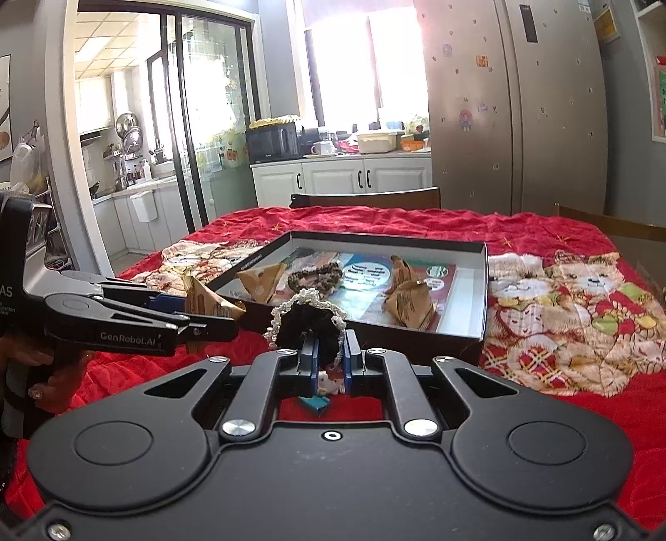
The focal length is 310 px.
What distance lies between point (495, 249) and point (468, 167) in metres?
1.010

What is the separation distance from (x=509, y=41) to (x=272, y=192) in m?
1.838

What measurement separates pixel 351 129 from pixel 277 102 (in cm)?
68.9

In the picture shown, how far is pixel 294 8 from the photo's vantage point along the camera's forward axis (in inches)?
74.82

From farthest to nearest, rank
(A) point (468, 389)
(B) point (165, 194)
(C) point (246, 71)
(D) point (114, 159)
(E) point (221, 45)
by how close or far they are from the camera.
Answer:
(D) point (114, 159) > (B) point (165, 194) > (C) point (246, 71) > (E) point (221, 45) > (A) point (468, 389)

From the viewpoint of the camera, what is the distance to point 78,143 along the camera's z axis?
1.054 meters

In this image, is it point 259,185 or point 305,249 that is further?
point 259,185

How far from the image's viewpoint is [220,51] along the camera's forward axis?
1.901 m

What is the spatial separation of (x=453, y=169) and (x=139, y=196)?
107.16 inches

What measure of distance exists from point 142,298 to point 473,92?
143.2 centimetres

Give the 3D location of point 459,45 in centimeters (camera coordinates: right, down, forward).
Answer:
(57.2, -96.6, 105.0)

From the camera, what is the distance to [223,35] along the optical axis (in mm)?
1882

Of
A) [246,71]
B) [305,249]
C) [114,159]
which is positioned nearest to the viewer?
[305,249]

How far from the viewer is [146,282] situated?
0.489 m

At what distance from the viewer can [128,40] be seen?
2.010 meters

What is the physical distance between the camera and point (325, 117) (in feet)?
7.613

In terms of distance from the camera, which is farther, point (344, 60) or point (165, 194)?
point (165, 194)

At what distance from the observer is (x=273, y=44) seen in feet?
6.837

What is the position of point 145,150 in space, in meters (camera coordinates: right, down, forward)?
(-2.392, -1.436, 3.281)

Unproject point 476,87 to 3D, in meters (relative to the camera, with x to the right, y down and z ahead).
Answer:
(0.642, -0.778, 1.110)

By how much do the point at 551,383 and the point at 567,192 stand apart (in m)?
1.336

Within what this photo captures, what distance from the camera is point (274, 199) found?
224.7cm

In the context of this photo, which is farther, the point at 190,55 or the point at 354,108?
the point at 354,108
